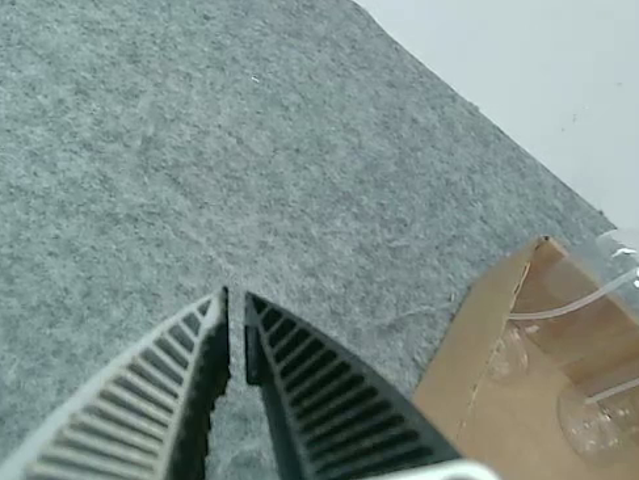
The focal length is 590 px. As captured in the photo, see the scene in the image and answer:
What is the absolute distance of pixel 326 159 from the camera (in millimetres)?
324

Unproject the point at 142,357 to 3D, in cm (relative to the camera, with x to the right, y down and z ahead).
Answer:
(-3.1, 2.1, 10.4)

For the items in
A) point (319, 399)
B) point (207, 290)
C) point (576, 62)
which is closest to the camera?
point (319, 399)

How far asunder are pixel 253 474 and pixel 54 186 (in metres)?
0.13

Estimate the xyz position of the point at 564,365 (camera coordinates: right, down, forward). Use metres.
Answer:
(0.132, 0.067, 0.326)

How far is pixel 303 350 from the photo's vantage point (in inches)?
4.26

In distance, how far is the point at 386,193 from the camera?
0.34 metres

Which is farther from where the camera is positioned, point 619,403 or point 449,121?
point 449,121

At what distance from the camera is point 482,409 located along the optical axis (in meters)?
0.28

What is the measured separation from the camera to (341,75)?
375 mm

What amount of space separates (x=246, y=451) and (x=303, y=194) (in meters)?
0.13

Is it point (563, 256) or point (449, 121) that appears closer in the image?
point (563, 256)

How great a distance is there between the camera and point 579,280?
0.922 ft

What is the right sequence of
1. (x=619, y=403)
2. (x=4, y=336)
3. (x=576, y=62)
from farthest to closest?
(x=576, y=62)
(x=619, y=403)
(x=4, y=336)

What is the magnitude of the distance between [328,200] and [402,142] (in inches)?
3.44

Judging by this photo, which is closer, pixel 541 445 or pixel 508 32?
pixel 541 445

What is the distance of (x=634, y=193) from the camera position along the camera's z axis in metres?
0.44

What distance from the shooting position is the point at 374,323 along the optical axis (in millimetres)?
280

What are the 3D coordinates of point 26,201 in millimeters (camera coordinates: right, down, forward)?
(-111, -15, 221)

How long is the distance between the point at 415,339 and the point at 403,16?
0.25 meters

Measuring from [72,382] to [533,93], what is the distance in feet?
1.18

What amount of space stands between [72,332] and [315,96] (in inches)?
8.03

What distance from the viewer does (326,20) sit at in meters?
0.40
